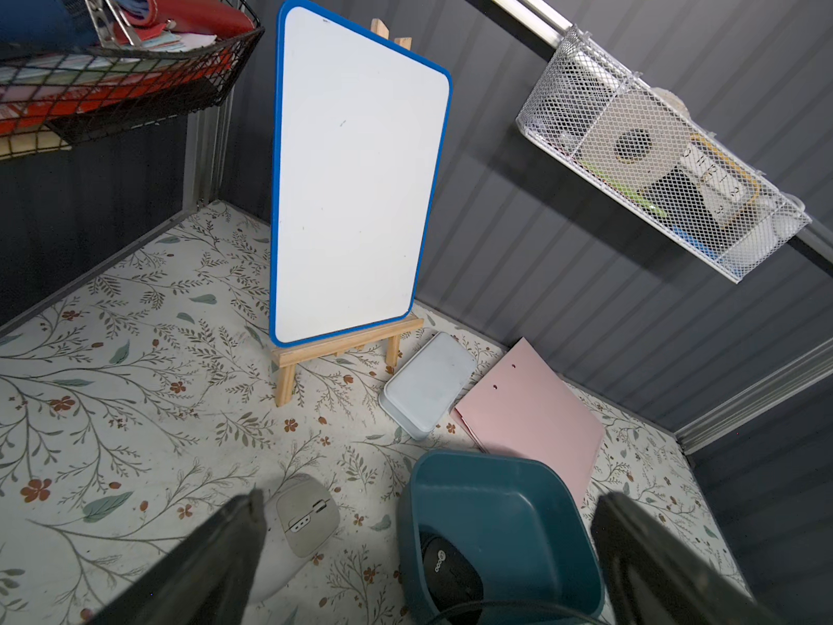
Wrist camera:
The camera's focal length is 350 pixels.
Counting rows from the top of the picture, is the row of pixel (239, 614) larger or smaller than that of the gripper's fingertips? larger
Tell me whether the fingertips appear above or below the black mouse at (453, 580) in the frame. above
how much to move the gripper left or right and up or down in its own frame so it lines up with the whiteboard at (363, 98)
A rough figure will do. left 6 centimetres and up 11 centimetres
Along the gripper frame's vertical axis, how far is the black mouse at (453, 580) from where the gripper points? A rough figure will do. down 31 centimetres
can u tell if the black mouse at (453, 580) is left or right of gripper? right
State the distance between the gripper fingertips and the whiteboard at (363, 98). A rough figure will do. about 36 centimetres
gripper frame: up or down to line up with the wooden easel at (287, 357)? down
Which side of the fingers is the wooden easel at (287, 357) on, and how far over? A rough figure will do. left 15 centimetres
